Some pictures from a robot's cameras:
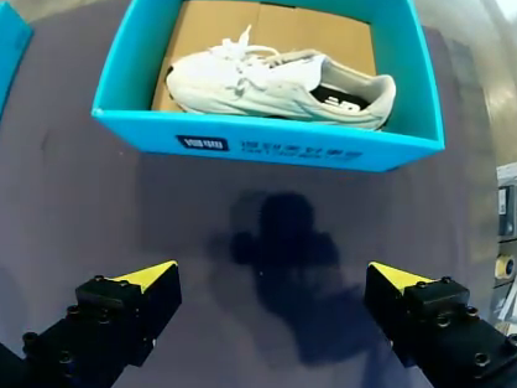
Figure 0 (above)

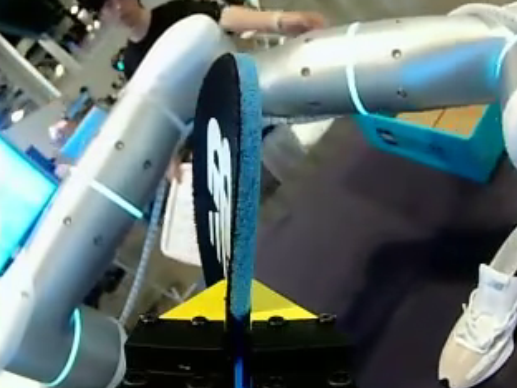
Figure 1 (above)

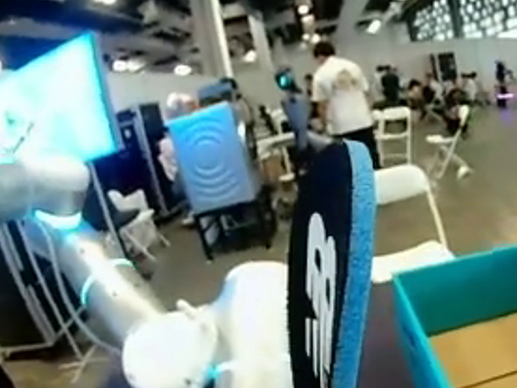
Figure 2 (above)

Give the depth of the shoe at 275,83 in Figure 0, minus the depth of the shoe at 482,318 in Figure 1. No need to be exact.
-14 cm.
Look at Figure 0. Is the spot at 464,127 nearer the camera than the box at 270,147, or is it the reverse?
The box at 270,147.
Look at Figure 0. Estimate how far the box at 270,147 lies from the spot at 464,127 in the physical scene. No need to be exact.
41 cm.
